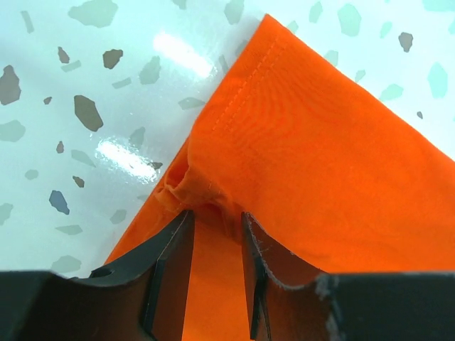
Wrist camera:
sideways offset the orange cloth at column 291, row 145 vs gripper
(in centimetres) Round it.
That's 4 cm right.
